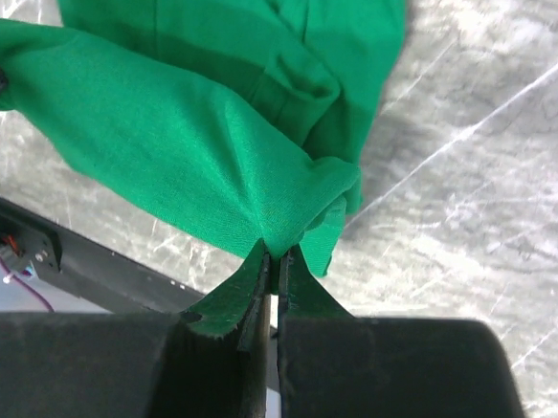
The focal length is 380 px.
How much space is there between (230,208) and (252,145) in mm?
26

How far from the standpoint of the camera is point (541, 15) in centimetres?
15.9

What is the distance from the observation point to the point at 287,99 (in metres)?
0.210

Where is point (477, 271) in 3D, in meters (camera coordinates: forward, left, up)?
(0.251, -0.135, -0.042)

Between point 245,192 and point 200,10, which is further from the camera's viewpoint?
point 200,10

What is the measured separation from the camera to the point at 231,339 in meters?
0.044

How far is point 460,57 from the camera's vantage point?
181mm

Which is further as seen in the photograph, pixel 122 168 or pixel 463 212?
pixel 463 212

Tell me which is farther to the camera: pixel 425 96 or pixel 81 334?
pixel 425 96

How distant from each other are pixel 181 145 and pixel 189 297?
279 mm

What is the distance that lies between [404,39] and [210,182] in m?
0.122

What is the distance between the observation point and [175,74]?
171mm

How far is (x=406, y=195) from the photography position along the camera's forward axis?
0.237 meters

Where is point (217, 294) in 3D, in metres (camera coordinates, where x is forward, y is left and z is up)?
(0.091, 0.015, -0.020)

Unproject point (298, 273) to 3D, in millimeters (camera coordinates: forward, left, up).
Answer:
(104, -5, -18)

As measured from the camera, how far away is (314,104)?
0.206 meters

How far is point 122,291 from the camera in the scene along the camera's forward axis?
1.459 feet

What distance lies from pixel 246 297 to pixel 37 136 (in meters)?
0.338

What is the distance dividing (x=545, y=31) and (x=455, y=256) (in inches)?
5.68

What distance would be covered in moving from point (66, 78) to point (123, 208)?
191 millimetres

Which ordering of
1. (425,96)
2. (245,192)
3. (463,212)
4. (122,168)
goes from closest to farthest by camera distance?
(245,192)
(122,168)
(425,96)
(463,212)

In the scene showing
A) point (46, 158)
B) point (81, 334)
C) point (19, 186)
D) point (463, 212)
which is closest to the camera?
point (81, 334)

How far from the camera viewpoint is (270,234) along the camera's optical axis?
0.138 m
